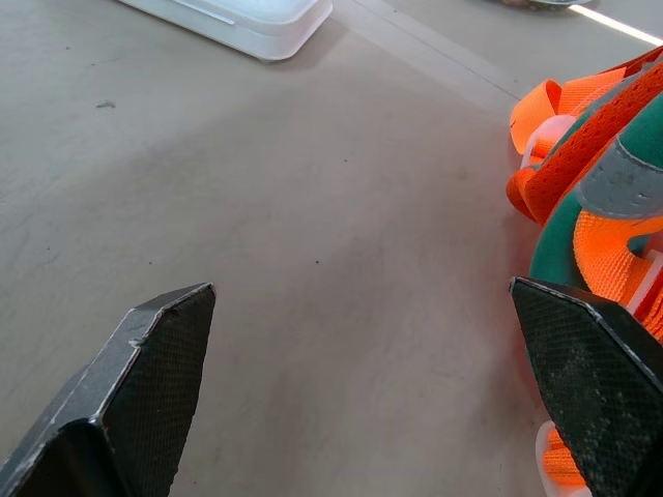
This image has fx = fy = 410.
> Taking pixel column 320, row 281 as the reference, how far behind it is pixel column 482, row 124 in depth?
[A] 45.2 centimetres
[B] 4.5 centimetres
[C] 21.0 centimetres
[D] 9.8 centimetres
[D] 9.8 centimetres
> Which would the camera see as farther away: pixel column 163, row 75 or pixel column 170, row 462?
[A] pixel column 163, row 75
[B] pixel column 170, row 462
[A] pixel column 163, row 75
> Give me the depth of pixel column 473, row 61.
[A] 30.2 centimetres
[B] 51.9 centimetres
[A] 30.2 centimetres
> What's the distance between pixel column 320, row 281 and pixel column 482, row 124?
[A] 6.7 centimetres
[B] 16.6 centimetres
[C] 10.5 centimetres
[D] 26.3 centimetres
[B] 16.6 centimetres
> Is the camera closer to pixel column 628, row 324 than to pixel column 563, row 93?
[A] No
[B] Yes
[B] Yes
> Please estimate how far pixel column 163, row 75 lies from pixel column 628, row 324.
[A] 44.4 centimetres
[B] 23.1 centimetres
[B] 23.1 centimetres
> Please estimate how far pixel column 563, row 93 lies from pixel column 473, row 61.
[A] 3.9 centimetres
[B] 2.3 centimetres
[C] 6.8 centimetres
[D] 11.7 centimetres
[D] 11.7 centimetres
